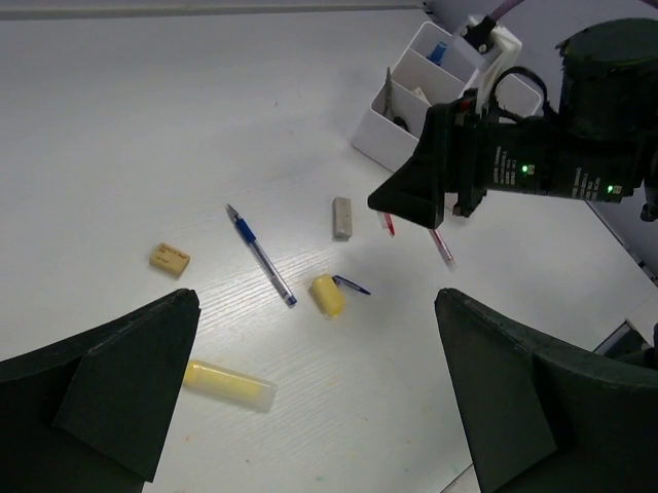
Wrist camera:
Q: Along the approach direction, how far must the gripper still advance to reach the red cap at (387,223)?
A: Something like 277 mm.
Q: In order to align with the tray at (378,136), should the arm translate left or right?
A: Right, as far as I can tell.
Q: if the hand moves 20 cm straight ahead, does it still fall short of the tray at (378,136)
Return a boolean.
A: True
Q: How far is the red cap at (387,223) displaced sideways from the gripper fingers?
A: 78 mm right, approximately.
